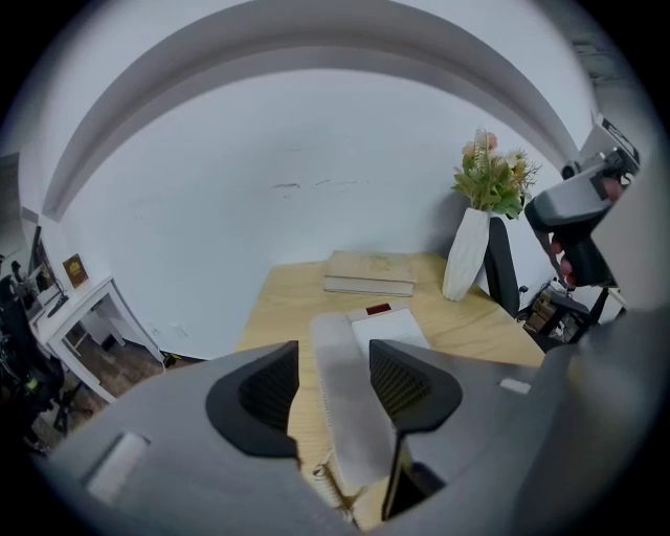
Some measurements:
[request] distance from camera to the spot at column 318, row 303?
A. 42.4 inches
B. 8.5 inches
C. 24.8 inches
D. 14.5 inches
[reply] D.
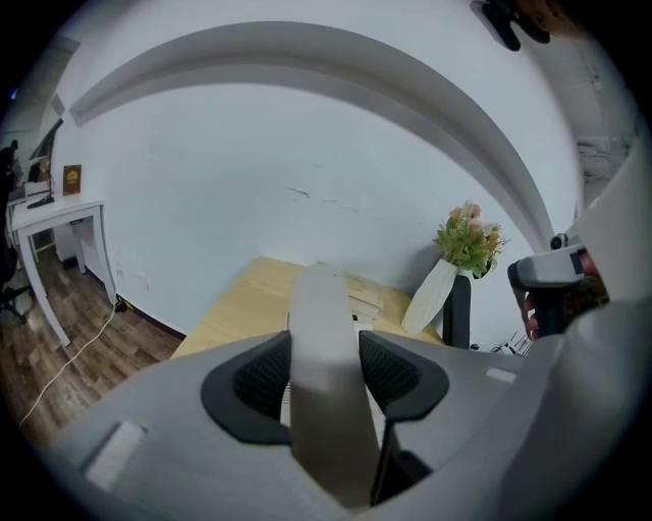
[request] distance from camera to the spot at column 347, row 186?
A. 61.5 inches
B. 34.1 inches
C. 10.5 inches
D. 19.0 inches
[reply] D.
